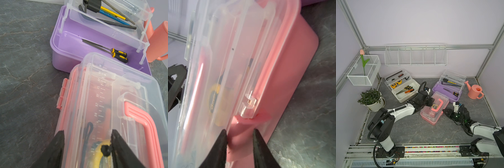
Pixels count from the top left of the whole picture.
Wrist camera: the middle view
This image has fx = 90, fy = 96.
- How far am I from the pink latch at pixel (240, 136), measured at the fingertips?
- roughly 11 mm
